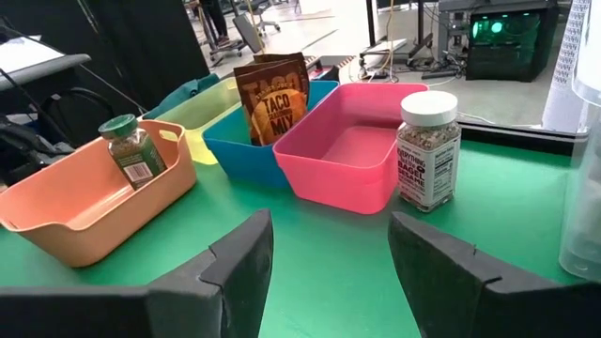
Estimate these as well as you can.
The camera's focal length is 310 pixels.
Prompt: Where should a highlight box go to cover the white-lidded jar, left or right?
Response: Right.

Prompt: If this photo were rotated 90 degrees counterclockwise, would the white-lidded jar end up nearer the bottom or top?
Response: Top.

